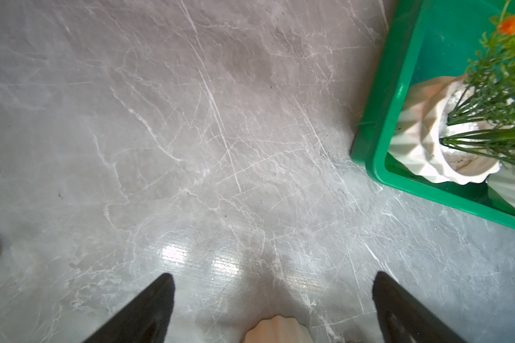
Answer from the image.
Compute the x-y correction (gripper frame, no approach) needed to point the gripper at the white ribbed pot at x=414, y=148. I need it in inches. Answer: 4.7 inches right; 0.9 inches up.
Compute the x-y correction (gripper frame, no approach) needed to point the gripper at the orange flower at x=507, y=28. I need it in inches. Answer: 4.4 inches right; 3.9 inches up.
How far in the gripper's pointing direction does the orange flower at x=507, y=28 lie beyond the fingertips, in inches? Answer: Around 2.1 inches.
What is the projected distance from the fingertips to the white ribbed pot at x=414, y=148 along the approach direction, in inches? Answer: Around 4.0 inches.
